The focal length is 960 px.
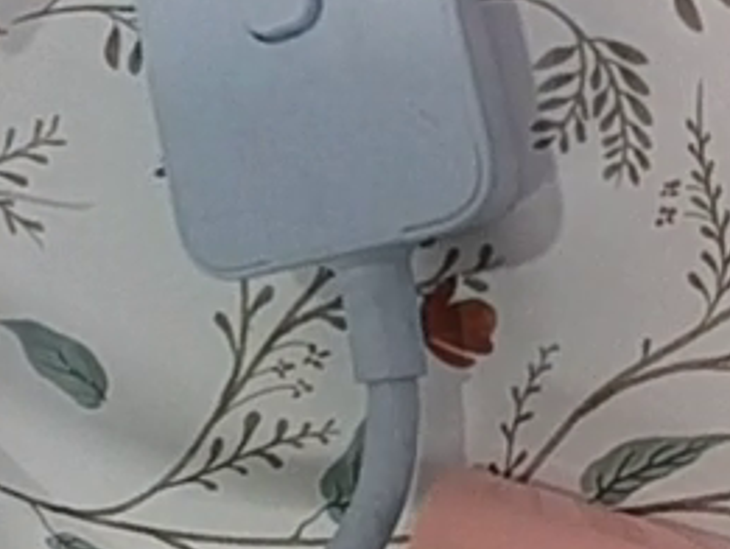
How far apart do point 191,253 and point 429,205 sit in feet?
0.108

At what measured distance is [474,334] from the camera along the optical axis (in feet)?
0.462

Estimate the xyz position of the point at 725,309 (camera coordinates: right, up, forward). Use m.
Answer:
(0.051, -0.005, 0.128)

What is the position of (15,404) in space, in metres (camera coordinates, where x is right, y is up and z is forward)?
(-0.066, -0.024, 0.171)

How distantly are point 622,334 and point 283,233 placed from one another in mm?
51

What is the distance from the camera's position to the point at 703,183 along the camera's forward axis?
129 mm

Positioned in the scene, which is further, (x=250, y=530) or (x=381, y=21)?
(x=250, y=530)

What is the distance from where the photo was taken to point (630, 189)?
0.132 m

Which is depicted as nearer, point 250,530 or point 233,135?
point 233,135

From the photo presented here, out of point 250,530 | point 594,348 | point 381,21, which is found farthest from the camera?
point 250,530

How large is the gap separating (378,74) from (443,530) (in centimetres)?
5.8

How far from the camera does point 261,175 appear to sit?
12.1cm

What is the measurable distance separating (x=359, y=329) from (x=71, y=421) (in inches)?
2.67

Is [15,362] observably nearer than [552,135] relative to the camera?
No

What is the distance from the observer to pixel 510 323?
0.139 meters

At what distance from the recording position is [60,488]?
0.169 m

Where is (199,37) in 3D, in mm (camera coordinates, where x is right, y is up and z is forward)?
(-22, 31, 123)

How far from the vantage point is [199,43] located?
0.404 feet

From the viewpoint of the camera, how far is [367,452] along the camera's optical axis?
128 mm

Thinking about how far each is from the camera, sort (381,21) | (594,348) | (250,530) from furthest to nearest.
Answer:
(250,530)
(594,348)
(381,21)

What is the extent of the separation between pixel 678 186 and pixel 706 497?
4.5cm

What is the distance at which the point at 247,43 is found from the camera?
121mm
